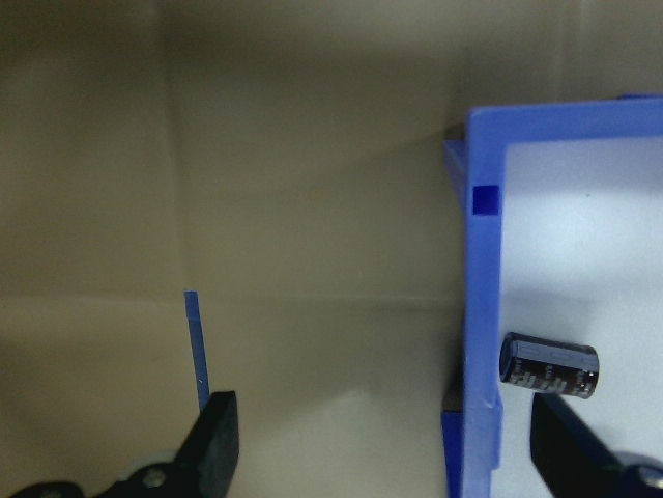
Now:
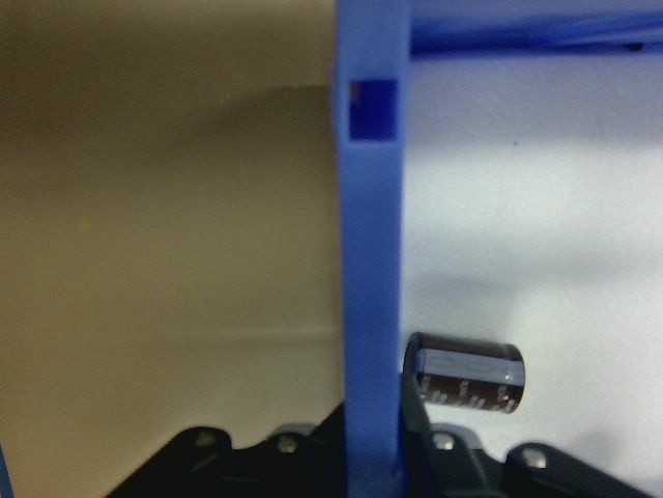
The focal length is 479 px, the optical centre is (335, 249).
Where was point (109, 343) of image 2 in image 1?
[326, 304]
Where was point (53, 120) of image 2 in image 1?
[310, 100]
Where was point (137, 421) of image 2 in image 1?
[339, 378]
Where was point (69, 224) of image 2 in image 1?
[309, 193]
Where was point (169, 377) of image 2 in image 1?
[375, 339]
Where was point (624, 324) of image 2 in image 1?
out of view
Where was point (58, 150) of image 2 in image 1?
[310, 127]
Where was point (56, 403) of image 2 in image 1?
[270, 354]
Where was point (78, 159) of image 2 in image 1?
[326, 135]
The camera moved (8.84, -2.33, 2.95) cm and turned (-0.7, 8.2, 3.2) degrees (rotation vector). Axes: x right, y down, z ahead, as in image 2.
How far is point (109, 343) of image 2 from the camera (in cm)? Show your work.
Match in image 1: (326, 304)
Lens distortion: small
With the camera's turn undone = (326, 304) rotated by (0.7, -8.2, -3.2) degrees = (260, 301)
Parallax in x = 260 − 109 = 151 px
Pixels from centre = 260 − 335 = -75 px
Depth = (focal length × move right − pixels from centre × move ahead) / parallax = (479 × 8.84 − (-75) × 2.95) / 151 = (4234.36 − (-221.25)) / 151 = 4455.61 / 151 = 29.5 cm
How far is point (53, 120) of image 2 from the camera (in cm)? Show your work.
Match in image 1: (310, 100)
Lens distortion: small
With the camera's turn undone = (310, 100) rotated by (0.7, -8.2, -3.2) degrees = (231, 94)
Parallax in x = 231 − 53 = 178 px
Pixels from centre = 231 − 335 = -104 px
Depth = (focal length × move right − pixels from centre × move ahead) / parallax = (479 × 8.84 − (-104) × 2.95) / 178 = (4234.36 − (-306.8)) / 178 = 4541.16 / 178 = 25.5 cm
